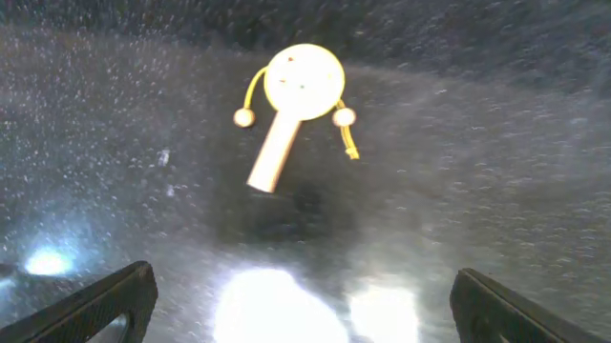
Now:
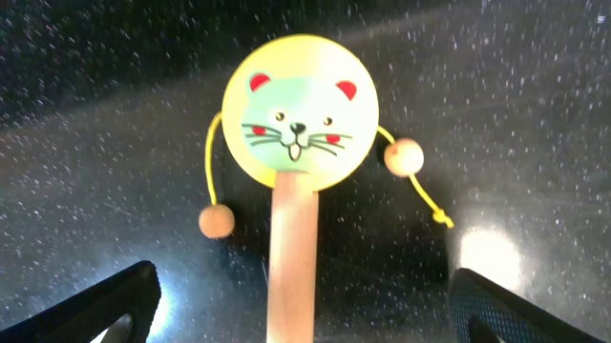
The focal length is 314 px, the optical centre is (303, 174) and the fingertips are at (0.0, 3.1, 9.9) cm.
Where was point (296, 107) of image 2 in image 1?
[303, 76]
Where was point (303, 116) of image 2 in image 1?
[304, 81]
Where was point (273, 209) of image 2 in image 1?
[274, 121]
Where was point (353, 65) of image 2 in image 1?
[336, 67]
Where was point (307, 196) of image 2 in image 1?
[295, 121]
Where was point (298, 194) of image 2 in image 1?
[290, 119]
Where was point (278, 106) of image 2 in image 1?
[294, 73]
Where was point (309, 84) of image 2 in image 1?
[314, 67]
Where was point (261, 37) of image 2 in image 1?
[296, 41]
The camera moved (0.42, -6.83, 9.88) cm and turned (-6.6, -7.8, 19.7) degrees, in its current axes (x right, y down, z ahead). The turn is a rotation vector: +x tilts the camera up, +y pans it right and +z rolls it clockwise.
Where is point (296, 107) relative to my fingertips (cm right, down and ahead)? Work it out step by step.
Same point in image 1: (303, 76)
Lens distortion: small
Corrected for the turn = (303, 76) rotated by (6.6, 7.8, -19.7) degrees = (305, 34)
Disparity in y = 34 - 107 = -73 px
Pixels from centre = 34 - 174 = -140 px
Depth = (focal length · move down - pixels from centre · move ahead) / disparity = (314 · (-6.83) - (-140) · 9.88) / (-73) = (-2144.62 - (-1383.2)) / (-73) = -761.42 / (-73) = 10.4 cm
Right of the camera = (x - centre x) · depth / focal length = (296 - 303) · 10.4 / 314 = -0.2 cm
Down from the camera = (y - centre y) · depth / focal length = (107 - 174) · 10.4 / 314 = -2.2 cm
Offset = (right, down, depth) - fingertips = (-0.2, -2.2, 10.4) - (0.0, 3.1, 9.9) = (-0.2, -5.3, 0.5) cm
Is that point where the fingertips would close? no
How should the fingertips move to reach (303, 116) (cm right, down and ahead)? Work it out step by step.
Same point in image 1: (304, 81)
Lens distortion: small
Corrected for the turn = (304, 81) rotated by (6.6, 7.8, -19.7) degrees = (308, 38)
Disparity in y = 38 - 116 = -78 px
Pixels from centre = 38 - 174 = -136 px
Depth = (focal length · move down - pixels from centre · move ahead) / disparity = (314 · (-6.83) - (-136) · 9.88) / (-78) = (-2144.62 - (-1343.68)) / (-78) = -800.94 / (-78) = 10.3 cm
Right of the camera = (x - centre x) · depth / focal length = (303 - 303) · 10.3 / 314 = 0.0 cm
Down from the camera = (y - centre y) · depth / focal length = (116 - 174) · 10.3 / 314 = -1.9 cm
Offset = (right, down, depth) - fingertips = (0.0, -1.9, 10.3) - (0.0, 3.1, 9.9) = (0.0, -5.0, 0.4) cm
Is that point where the fingertips would close? no
